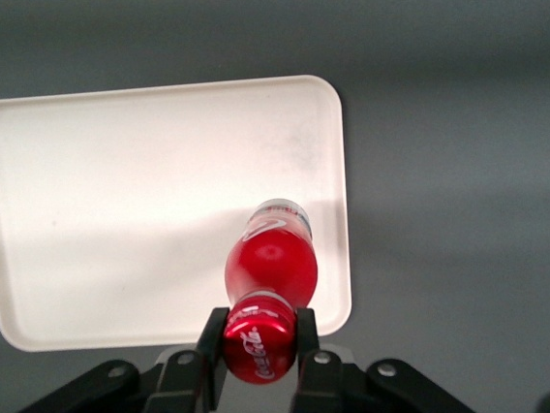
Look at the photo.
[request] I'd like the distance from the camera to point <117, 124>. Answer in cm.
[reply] 37.9
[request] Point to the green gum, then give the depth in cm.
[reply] not found
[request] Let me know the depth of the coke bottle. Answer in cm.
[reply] 17.9
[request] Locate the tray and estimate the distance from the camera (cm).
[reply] <112, 211>, 39.2 centimeters
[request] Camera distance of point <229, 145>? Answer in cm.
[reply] 37.9
